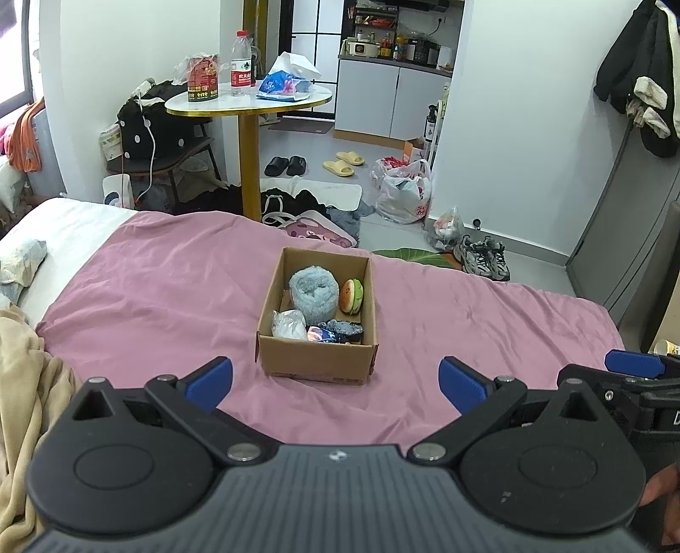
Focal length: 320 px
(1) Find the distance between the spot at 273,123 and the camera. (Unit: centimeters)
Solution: 277.0 centimeters.
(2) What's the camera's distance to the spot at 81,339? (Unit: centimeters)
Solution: 43.2 centimeters.
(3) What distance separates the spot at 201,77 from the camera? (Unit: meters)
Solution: 0.702 meters.
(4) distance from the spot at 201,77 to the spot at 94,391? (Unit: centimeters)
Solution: 94.1 centimeters.
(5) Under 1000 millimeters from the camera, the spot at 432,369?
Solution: Yes.
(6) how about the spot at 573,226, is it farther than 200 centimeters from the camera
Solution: No.
